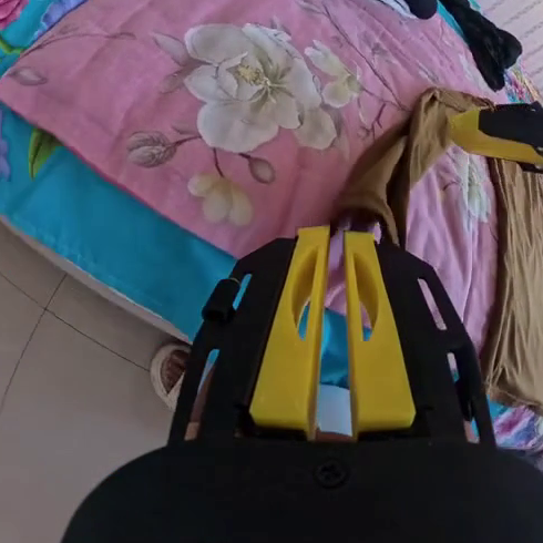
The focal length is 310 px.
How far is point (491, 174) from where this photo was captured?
38.8 centimetres

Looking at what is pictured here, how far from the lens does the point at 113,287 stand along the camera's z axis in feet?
0.73

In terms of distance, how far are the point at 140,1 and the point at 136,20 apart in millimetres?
25

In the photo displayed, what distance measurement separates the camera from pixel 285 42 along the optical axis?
21.7 centimetres

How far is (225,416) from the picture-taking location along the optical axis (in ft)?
0.22

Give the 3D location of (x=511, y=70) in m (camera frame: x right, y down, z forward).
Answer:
(0.994, -0.853, 0.870)

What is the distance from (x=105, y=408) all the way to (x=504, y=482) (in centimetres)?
72.8

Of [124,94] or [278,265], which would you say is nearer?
[278,265]

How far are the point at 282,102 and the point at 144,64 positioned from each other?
0.332 ft

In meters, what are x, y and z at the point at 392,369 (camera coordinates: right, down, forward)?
(0.028, 0.024, 0.069)

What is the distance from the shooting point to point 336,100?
0.23 metres

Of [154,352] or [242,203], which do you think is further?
[154,352]

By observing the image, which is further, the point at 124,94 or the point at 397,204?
the point at 397,204

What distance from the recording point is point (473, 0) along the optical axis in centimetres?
103.3

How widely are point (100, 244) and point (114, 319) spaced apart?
516mm

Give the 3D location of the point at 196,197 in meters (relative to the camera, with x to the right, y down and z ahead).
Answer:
(-0.047, -0.044, 0.189)

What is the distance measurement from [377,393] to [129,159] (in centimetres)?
17.8

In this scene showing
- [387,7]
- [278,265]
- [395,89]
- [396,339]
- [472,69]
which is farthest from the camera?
[472,69]

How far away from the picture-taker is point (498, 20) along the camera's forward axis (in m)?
1.09

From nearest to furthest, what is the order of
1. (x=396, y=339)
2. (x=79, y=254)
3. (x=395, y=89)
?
1. (x=396, y=339)
2. (x=79, y=254)
3. (x=395, y=89)

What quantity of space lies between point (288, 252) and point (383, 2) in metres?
0.53

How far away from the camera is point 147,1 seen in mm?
173

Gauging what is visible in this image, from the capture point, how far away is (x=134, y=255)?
0.671ft
